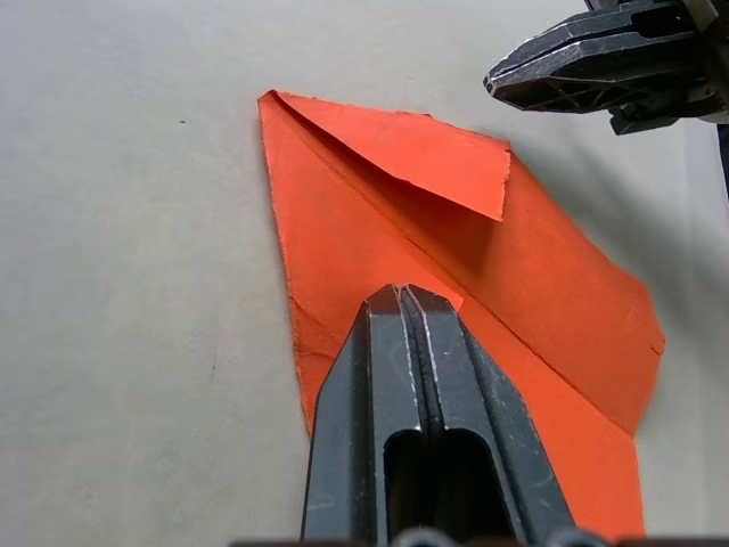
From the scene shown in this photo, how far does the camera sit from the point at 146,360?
0.083 metres

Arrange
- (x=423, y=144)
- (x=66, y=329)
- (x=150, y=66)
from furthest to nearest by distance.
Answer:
(x=423, y=144)
(x=150, y=66)
(x=66, y=329)

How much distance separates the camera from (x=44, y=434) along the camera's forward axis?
0.071 metres

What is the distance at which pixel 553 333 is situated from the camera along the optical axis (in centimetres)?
13.8

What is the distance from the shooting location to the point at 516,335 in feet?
0.430

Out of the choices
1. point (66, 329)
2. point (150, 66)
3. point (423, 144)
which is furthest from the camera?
point (423, 144)

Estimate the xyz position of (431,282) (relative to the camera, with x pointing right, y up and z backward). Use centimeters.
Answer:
(1.7, -0.3, -11.7)

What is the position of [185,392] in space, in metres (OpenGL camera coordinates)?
(-0.034, -0.023, -0.084)

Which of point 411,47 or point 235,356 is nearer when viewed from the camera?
point 235,356

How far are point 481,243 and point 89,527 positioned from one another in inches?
4.45

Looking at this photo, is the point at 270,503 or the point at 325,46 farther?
the point at 325,46

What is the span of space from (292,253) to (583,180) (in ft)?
0.502

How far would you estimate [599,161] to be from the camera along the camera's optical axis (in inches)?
8.43

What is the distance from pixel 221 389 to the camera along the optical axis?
0.284ft

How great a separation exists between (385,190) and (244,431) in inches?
2.81

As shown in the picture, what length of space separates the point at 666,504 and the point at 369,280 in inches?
4.74

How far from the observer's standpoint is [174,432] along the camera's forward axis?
80 millimetres

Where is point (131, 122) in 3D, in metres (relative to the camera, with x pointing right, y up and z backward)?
(-0.053, 0.034, -0.100)

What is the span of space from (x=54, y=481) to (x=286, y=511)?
39mm

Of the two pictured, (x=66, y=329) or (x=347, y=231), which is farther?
(x=347, y=231)

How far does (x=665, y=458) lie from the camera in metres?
0.146

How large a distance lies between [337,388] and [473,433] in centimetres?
2.0

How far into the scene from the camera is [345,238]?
0.108 meters
